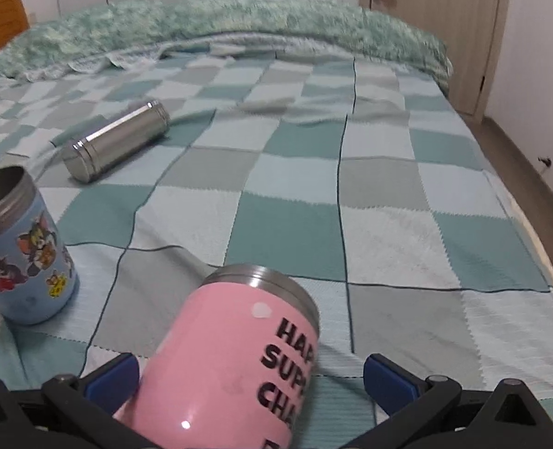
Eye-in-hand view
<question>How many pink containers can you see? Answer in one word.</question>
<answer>One</answer>
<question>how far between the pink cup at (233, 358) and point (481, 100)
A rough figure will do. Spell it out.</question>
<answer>two hundred forty-two centimetres</answer>
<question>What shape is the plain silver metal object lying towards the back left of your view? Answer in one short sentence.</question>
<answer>It is a cylinder.</answer>
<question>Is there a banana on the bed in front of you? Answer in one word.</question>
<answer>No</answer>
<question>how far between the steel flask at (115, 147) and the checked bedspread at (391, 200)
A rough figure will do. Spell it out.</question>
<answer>thirty-three centimetres</answer>
